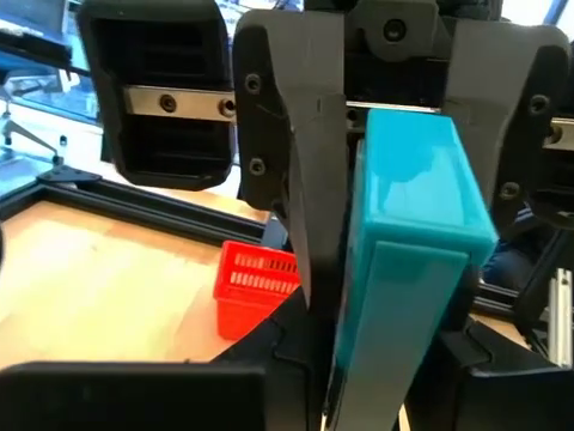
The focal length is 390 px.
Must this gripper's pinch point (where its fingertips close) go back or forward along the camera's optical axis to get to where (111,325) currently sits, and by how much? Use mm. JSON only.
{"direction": "forward", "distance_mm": 279}

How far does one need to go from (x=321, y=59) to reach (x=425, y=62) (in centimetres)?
3.5

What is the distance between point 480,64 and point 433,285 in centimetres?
7.6

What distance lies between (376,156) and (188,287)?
433mm

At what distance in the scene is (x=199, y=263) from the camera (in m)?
0.515

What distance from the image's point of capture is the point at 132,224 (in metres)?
0.559

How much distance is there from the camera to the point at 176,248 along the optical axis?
0.536 meters

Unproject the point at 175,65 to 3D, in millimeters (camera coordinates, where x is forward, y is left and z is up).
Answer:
(125, 35, 47)

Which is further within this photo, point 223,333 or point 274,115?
point 223,333

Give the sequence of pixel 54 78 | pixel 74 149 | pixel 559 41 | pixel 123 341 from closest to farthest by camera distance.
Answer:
pixel 559 41 < pixel 123 341 < pixel 54 78 < pixel 74 149

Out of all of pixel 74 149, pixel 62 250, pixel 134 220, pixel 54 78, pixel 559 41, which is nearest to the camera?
pixel 559 41

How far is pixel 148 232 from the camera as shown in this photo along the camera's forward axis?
0.552m

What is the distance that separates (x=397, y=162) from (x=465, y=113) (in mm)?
50

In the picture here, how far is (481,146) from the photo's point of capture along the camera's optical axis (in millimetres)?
96

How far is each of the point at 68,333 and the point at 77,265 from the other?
0.107m

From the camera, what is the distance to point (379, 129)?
7.1cm

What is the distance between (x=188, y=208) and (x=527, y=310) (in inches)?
21.51

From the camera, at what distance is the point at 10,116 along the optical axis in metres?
2.722

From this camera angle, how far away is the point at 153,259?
0.500 metres

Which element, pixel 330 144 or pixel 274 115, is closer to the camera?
pixel 330 144

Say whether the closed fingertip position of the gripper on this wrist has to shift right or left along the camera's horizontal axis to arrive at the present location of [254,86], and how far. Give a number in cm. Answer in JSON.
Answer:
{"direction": "left", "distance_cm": 2.9}

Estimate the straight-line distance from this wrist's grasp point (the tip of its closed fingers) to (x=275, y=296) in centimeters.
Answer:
32.3

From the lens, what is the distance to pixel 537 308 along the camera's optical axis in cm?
56.1

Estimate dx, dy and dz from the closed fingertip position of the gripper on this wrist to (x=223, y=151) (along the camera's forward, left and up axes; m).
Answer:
(0.034, 0.042, 0.043)

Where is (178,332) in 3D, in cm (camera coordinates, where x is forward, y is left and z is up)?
(40.0, 10.8, -11.8)

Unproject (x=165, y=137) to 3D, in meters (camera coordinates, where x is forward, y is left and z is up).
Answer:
(0.139, 0.042, 0.027)
